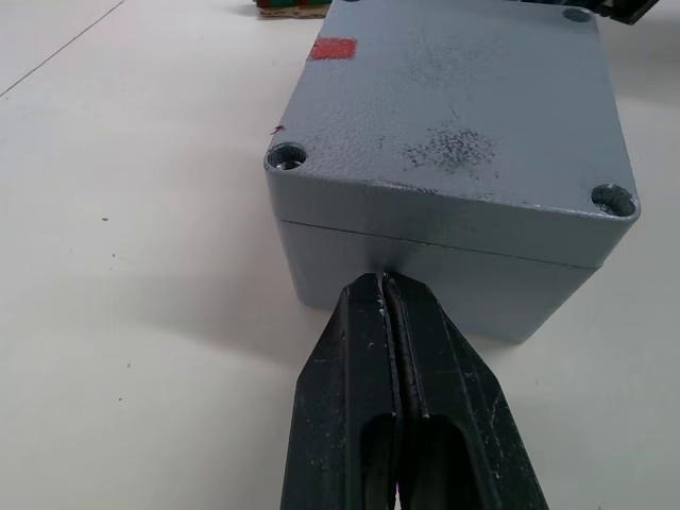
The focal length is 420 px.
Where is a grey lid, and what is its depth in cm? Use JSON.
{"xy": [465, 132], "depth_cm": 8.4}
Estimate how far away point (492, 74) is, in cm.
9.6
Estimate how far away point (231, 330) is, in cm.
12.3
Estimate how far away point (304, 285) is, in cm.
10.8
